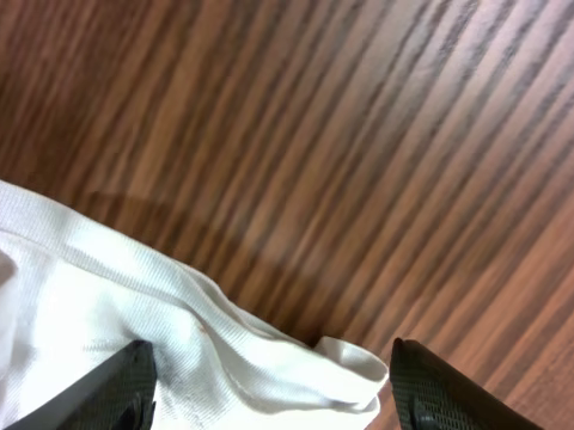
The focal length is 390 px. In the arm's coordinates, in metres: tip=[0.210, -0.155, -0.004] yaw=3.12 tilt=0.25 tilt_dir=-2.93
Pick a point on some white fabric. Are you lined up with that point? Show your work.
White fabric: pixel (35, 288)
Spot straight below the gripper: (277, 344)
Offset right in the picture ≈ -0.053 m
Offset up in the picture ≈ 0.021 m
Picture right, in the arm's axes = (cos(yaw), sin(yaw)) = (cos(3.12), sin(3.12)) = (-1.000, 0.022)
Picture up, in the arm's axes = (-sin(yaw), cos(yaw)) = (-0.022, -1.000)
Move = offset right × picture right + offset up × picture up = -0.053 × (-1.000, 0.022) + 0.021 × (-0.022, -1.000) = (0.053, -0.022) m
New position = tip + move = (0.210, -0.155) + (0.053, -0.022) = (0.263, -0.177) m
Distance to move = √(0.053² + (-0.022)²) = 0.057 m
Lined up (within 0.02 m)? 0.057 ≥ 0.02, so no
